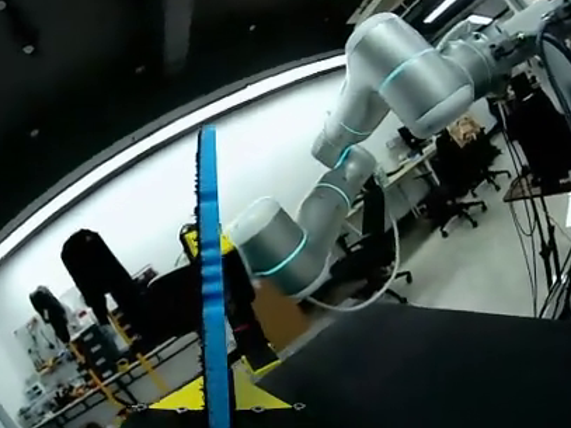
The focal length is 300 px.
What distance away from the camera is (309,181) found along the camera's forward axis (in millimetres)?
3664

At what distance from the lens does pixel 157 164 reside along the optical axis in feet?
10.239

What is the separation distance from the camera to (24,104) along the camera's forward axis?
1.838m

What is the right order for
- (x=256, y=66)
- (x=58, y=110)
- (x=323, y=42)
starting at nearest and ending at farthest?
(x=58, y=110)
(x=256, y=66)
(x=323, y=42)

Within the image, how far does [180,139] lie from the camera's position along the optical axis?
10.734 feet

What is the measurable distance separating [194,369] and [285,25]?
15.039 feet

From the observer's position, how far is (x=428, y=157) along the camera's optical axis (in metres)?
3.745

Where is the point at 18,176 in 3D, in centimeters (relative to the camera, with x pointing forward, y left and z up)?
(222.4, 278.6, 56.9)

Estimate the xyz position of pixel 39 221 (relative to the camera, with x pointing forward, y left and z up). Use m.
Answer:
(2.297, 2.495, 0.037)

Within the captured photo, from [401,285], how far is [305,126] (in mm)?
2331

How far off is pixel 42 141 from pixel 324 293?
3.654 metres

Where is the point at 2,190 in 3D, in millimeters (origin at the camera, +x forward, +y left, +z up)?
(2119, 2993, 436)

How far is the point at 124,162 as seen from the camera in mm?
2748

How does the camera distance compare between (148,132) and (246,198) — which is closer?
(148,132)

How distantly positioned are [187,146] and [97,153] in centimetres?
104.3

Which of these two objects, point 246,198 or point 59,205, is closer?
point 59,205

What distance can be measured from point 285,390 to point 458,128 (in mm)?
3487

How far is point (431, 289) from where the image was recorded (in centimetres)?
215.5

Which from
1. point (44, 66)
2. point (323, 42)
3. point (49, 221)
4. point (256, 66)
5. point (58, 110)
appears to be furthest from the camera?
point (323, 42)

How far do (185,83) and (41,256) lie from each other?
259.7 cm

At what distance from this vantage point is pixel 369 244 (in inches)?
90.61

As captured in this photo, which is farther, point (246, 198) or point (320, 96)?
point (320, 96)

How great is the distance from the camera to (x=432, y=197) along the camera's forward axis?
2967 millimetres
